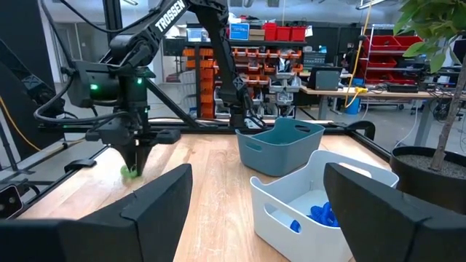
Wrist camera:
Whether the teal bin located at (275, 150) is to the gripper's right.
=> Yes
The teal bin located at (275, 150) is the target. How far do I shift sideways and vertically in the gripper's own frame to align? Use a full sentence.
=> In the gripper's own frame, pointing the fingers straight at the teal bin located at (275, 150) calls for a shift of 2.8 inches right and 5.6 inches down.
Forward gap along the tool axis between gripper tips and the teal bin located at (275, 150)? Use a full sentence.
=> In the pointing direction, the distance still to close between the jaws and the teal bin located at (275, 150) is 12.8 inches.
